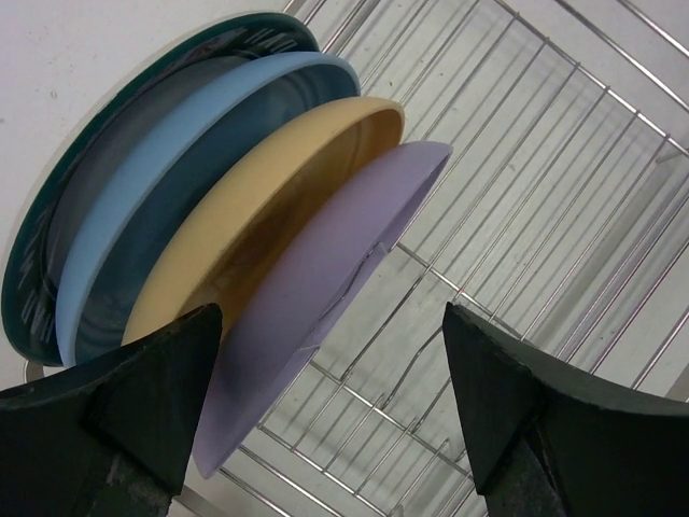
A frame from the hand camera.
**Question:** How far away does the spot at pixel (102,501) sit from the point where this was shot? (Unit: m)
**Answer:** I'd say 0.078 m.

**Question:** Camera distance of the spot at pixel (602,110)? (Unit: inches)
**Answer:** That's 13.6 in.

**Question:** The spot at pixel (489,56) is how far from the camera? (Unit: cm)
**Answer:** 33.8 cm from the camera.

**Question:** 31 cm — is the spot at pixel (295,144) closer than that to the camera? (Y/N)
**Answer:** Y

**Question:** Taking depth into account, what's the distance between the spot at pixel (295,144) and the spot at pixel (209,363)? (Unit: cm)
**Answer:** 7.9 cm

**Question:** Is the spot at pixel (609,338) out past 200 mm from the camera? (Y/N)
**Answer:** Y

